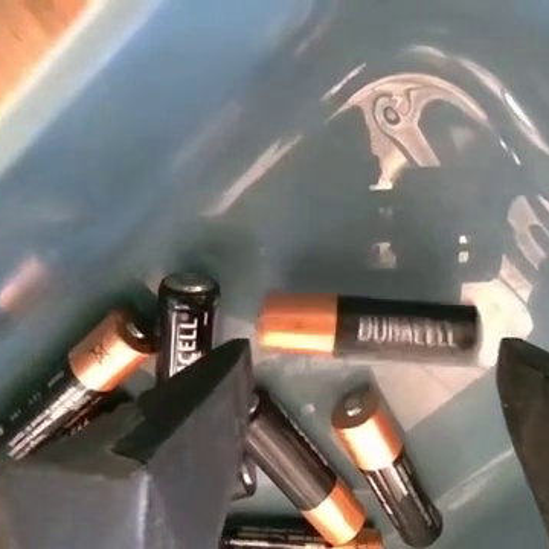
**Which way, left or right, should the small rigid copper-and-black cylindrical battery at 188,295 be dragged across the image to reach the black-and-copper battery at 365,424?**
right

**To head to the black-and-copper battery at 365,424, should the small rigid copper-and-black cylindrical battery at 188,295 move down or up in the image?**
down

